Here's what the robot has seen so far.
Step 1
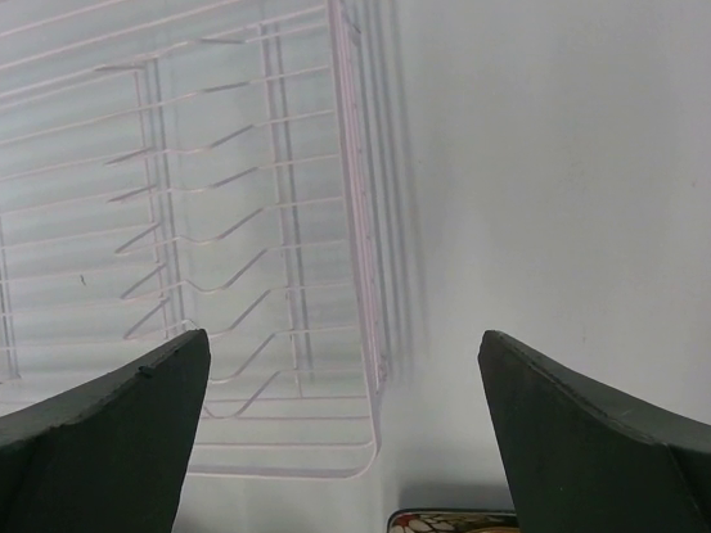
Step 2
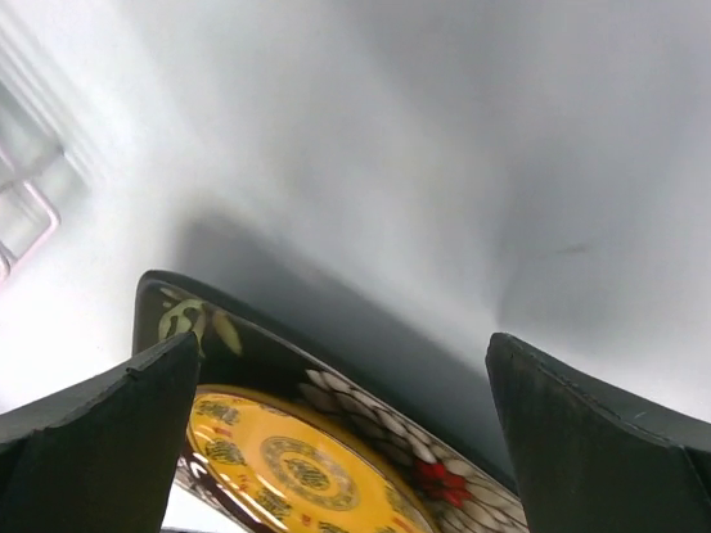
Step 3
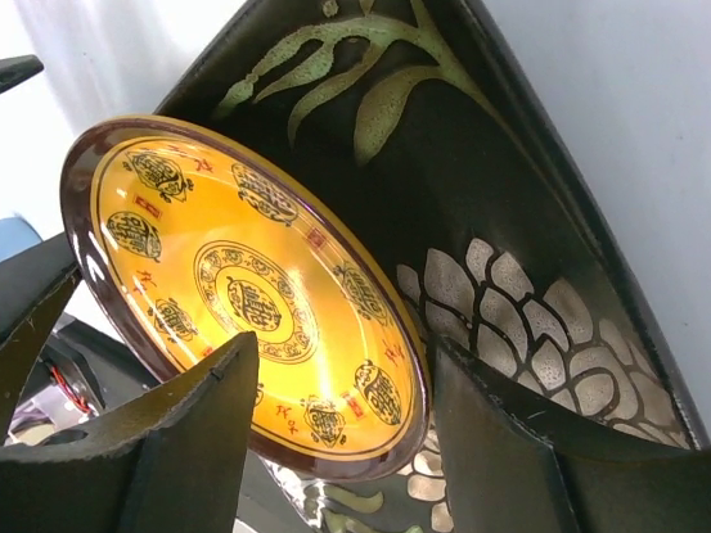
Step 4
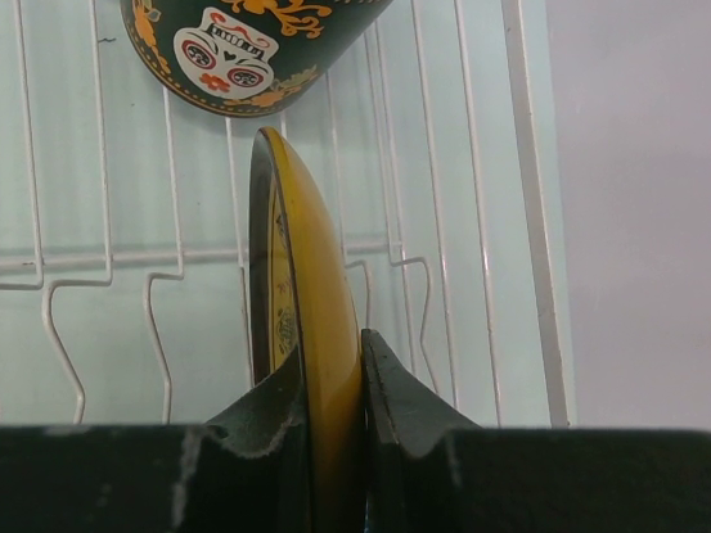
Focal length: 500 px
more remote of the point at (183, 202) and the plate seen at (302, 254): the point at (183, 202)
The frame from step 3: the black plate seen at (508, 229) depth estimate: 11.3 cm
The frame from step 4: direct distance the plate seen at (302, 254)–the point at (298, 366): 2.5 cm
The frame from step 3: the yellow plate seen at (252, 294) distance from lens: 16.5 cm
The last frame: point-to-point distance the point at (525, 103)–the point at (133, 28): 28.7 cm
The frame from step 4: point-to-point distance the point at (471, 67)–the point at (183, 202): 23.4 cm
